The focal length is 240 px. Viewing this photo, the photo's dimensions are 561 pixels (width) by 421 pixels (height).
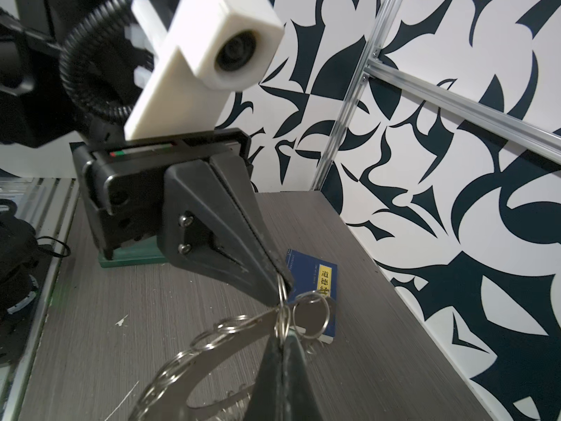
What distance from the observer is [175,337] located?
39.6 cm

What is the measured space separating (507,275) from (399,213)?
0.814 ft

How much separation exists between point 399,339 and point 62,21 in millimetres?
651

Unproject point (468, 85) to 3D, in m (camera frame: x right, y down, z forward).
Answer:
(0.389, -0.242, 0.488)

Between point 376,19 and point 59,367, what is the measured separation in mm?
949

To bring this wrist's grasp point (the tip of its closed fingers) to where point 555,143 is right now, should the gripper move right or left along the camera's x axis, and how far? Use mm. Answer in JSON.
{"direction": "right", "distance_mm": 430}

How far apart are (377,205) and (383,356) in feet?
1.248

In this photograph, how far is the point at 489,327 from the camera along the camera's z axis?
47.1 cm

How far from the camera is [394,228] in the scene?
25.82 inches

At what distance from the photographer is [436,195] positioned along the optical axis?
55.6 cm

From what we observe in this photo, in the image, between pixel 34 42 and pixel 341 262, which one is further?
pixel 341 262

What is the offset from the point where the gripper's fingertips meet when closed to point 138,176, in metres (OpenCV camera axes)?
(-0.064, -0.066, 0.014)

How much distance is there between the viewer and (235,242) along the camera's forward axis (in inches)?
4.62

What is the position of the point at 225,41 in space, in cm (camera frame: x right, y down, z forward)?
(-2.0, -5.6, 8.5)

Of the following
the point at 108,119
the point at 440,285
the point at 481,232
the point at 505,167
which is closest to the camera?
the point at 108,119

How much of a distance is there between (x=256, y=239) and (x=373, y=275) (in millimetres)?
599

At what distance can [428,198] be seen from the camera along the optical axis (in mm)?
571

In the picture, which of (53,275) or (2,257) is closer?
(2,257)

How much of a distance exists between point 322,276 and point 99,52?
1.728 feet

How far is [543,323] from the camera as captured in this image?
1.334 feet

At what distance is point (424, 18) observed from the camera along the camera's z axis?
0.558m

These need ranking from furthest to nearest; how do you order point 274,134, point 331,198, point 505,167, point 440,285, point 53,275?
point 331,198 > point 274,134 > point 440,285 > point 505,167 > point 53,275

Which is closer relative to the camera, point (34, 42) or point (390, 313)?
point (34, 42)

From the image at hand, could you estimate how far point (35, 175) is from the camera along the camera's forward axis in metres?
0.567

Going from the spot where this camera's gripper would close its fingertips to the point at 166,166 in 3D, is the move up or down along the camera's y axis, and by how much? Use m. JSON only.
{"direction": "up", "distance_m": 0.072}

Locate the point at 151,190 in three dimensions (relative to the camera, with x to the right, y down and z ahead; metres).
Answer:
(-0.063, -0.009, 0.117)

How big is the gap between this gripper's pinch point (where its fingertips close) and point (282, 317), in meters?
0.011
